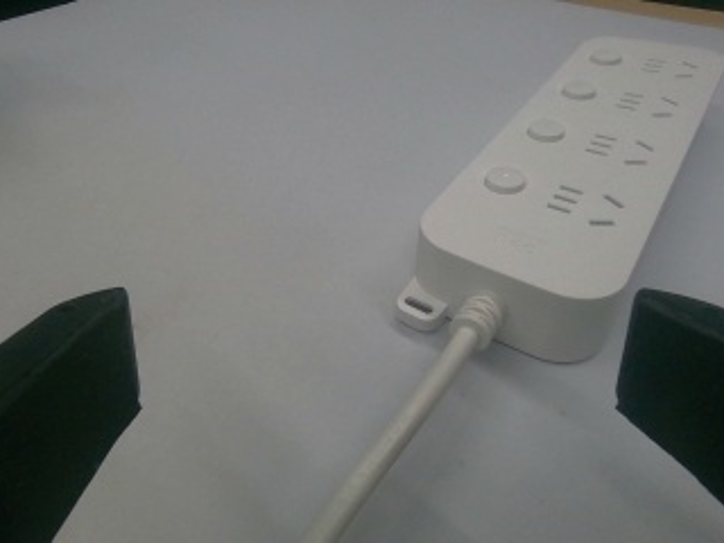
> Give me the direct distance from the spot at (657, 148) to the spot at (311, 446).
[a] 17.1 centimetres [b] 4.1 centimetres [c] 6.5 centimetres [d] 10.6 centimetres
[a]
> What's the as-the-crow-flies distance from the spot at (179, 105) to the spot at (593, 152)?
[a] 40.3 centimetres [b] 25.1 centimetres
[b]
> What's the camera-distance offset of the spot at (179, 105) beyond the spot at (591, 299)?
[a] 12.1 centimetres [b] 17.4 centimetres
[b]
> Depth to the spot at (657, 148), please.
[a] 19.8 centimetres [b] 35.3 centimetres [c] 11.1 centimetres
[a]
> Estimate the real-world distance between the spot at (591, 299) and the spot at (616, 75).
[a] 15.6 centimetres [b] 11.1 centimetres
[a]
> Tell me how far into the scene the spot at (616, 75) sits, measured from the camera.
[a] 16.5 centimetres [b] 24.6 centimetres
[b]
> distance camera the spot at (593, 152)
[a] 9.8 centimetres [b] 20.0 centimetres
[b]
